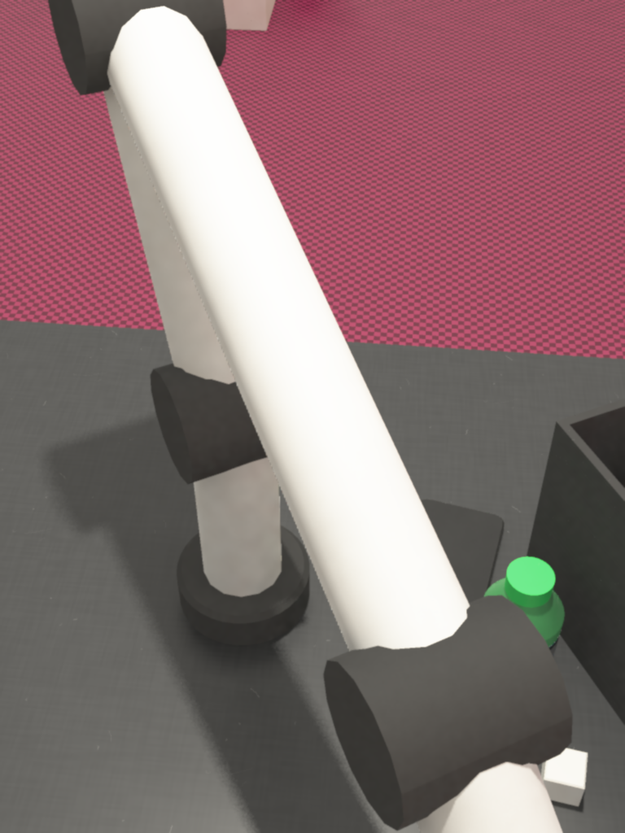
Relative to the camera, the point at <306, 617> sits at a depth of 79.1 cm.
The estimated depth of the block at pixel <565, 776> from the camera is 67.4 cm.
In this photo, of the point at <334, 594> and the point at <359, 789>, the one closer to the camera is the point at <334, 594>.
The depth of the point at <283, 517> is 86.0 cm.
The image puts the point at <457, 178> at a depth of 279.0 cm.
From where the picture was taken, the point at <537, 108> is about 305.7 cm away.
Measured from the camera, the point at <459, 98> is 309.9 cm away.
